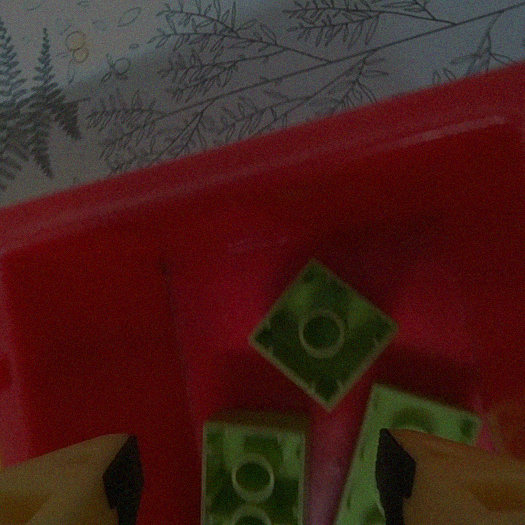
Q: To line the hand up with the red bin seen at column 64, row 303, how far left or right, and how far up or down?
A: 4.7 centimetres to the left / 2.0 centimetres up
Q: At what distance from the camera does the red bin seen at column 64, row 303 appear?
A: approx. 11.0 centimetres
